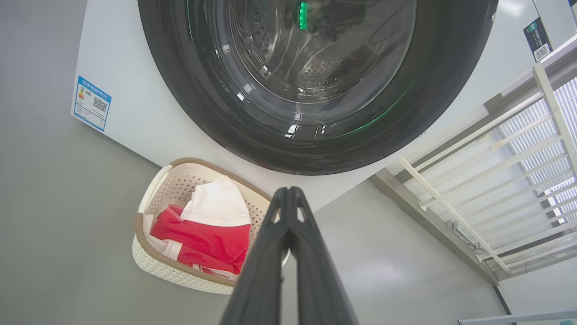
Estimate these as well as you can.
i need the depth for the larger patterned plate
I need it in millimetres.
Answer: I don't see a larger patterned plate.
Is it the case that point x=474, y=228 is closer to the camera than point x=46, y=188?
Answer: No
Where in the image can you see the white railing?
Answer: x=496, y=180
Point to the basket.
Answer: x=148, y=262
